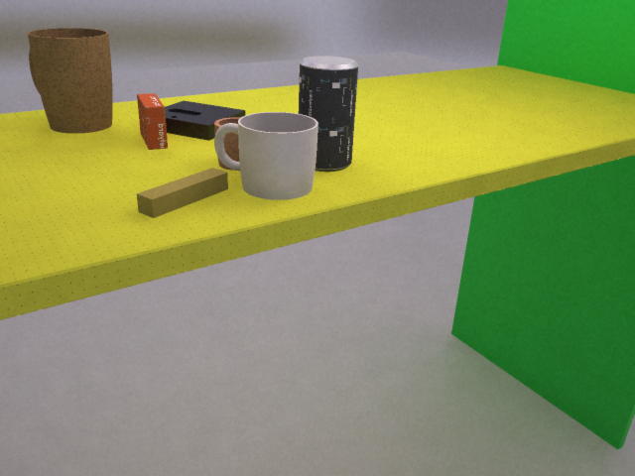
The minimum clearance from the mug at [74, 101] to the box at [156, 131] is 4.8 centimeters.
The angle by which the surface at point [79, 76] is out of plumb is 2°.
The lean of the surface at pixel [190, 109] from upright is 88°.
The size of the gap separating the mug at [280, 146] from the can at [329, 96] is 2.3 centimeters.
